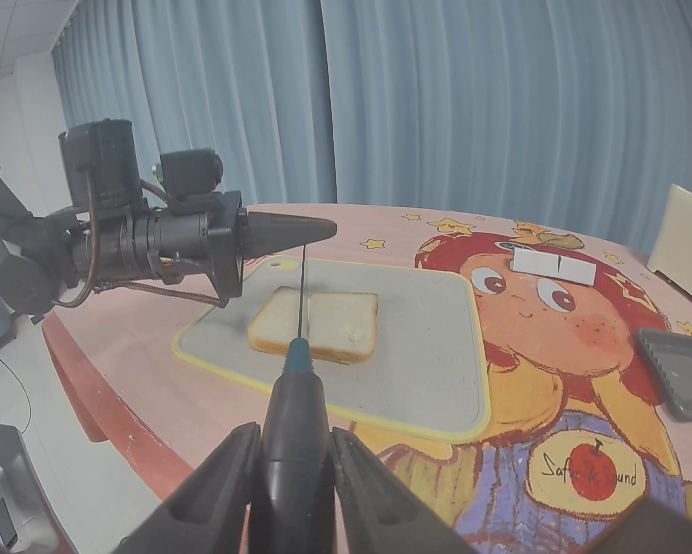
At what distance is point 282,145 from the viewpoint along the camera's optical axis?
105.7 cm

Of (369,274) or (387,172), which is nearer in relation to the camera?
(369,274)

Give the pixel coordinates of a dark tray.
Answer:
[683, 370]

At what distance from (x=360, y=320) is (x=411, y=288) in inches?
3.29

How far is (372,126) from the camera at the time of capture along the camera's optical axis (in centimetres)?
93.2

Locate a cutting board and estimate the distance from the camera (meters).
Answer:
[425,365], 0.176 meters

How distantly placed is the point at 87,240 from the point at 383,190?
101.2 cm

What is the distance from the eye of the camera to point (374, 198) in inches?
41.86

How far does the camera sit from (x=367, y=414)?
0.470ft

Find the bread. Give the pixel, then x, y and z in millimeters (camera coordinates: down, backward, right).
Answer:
(330, 321), at (37, -210, -12)

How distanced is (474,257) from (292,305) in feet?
0.834

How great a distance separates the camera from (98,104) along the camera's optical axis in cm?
123.8

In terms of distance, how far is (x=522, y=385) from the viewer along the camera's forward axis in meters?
0.158

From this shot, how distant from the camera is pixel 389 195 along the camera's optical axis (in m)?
1.020

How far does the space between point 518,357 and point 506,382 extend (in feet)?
0.101

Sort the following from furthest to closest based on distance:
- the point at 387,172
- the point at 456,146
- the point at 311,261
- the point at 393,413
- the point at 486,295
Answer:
the point at 387,172 → the point at 456,146 → the point at 311,261 → the point at 486,295 → the point at 393,413

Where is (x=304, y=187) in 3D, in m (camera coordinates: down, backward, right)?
(-0.413, -1.134, -0.181)

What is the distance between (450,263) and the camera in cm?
32.2

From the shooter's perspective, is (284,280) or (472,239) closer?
(284,280)

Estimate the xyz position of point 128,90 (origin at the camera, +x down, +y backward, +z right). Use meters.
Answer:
(-1.343, -1.120, -1.386)
